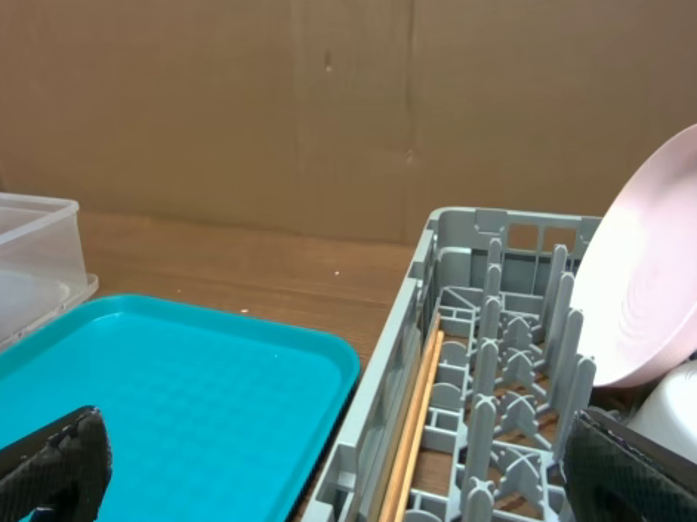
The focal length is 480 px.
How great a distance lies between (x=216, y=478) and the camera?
0.305 m

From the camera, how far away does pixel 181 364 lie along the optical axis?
41.2 centimetres

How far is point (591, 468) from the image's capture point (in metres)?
0.088

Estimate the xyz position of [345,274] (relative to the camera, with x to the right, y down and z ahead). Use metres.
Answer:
(-0.004, 0.016, 0.568)

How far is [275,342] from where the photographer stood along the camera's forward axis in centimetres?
43.6

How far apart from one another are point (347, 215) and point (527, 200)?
22.8cm

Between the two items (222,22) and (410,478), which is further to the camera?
(222,22)

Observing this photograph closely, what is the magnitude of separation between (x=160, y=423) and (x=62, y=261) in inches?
9.43

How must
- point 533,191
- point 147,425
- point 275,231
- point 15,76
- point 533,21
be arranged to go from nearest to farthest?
point 147,425
point 533,21
point 533,191
point 275,231
point 15,76

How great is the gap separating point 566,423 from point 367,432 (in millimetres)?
146

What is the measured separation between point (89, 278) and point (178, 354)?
0.198m

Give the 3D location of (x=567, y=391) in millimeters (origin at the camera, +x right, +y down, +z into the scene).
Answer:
(149, 89, 331)

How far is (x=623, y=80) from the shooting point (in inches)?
19.30

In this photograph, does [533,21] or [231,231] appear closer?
[533,21]

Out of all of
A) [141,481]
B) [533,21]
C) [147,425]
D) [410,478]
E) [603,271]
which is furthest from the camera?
[533,21]

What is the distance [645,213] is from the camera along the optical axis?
0.365 metres

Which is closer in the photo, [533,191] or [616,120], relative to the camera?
[616,120]

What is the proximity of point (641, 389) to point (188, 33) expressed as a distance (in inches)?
24.68

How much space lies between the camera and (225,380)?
39.1 cm

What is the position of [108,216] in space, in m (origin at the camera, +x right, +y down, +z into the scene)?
(-0.392, -0.073, 0.770)

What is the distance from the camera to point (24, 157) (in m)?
0.821

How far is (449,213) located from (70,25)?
0.615m

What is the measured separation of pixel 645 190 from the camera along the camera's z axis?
0.367 meters
